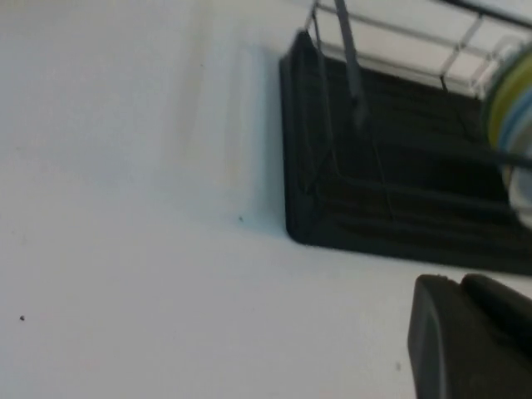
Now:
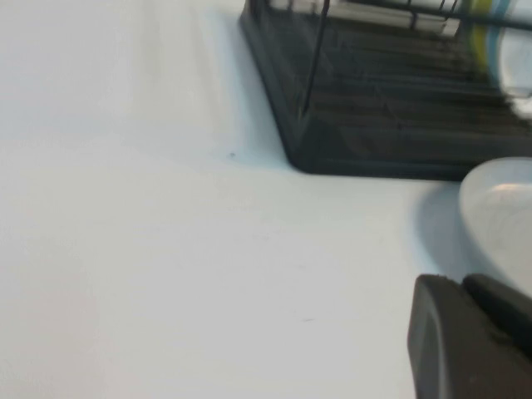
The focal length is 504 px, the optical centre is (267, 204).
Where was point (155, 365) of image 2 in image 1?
out of view
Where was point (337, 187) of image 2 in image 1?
[327, 267]
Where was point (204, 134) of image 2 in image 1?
[219, 190]
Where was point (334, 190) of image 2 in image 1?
[323, 270]
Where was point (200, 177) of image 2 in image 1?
[208, 239]
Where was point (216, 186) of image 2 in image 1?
[220, 251]
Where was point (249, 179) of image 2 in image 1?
[251, 246]
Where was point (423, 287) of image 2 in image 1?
on the gripper
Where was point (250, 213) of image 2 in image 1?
[245, 284]
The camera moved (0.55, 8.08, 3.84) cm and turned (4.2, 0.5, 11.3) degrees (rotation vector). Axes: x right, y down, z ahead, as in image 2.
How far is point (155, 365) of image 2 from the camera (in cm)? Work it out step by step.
Match in image 1: out of view, so can't triangulate
Depth by eye ~ 22.8 cm
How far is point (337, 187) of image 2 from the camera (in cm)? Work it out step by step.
Match in image 1: (327, 267)
Lens distortion: small
Without the rotation = (327, 267) rotated by (-4.2, -0.5, -11.3) degrees = (338, 292)
Shift in y = 292 - 187 = 105 px
Pixels from centre = 292 - 204 = 88 px
Depth = (focal length * move down - pixels from centre * move ahead) / shift = (504 * 8.08 - 88 * 3.84) / 105 = (4072.32 - 337.92) / 105 = 3734.4 / 105 = 35.6 cm
